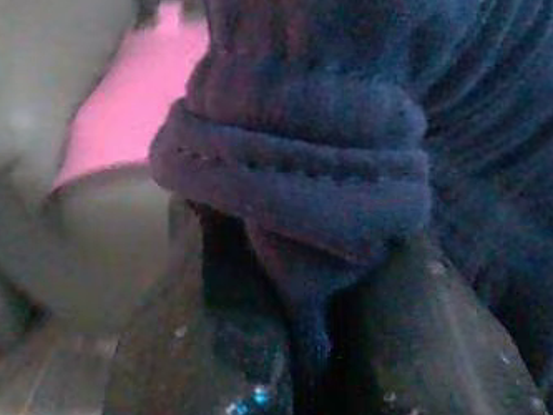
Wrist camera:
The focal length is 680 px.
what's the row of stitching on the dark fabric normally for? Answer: It holds the folded layers of fabric together.
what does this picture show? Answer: A close-up of dark fabric with a stitched fold, pinched between two dark gripper fingers.
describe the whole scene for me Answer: A bunched piece of dark navy or purplish fabric with a stitched, folded band hangs in the middle, with its lower part pinched between two dark, scuffed gripper fingers. More dark fabric falls in folds on the right. On the left there's a blurry pale grey shape with a bright pink patch.
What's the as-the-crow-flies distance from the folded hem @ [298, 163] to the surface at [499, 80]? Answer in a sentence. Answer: In the real scene, the folded hem @ [298, 163] and the surface at [499, 80] are separated by 51 mm, point to point.
